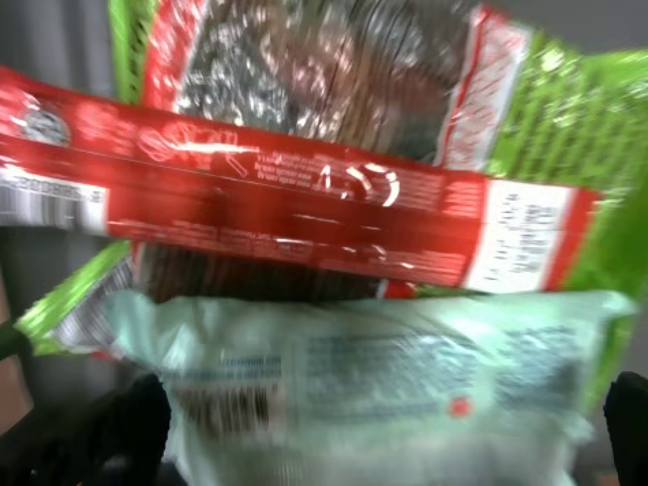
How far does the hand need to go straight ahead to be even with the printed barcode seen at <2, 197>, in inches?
0.5 inches

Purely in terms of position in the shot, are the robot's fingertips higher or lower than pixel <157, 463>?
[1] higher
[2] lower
[1] higher

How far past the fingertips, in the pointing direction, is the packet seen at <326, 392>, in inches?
0.3 inches

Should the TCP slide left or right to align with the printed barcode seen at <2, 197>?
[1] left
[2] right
[1] left

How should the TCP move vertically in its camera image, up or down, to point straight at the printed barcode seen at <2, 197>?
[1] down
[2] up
[2] up

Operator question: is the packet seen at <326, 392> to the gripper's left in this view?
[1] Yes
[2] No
[1] Yes

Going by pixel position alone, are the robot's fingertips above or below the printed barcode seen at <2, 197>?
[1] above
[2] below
[2] below

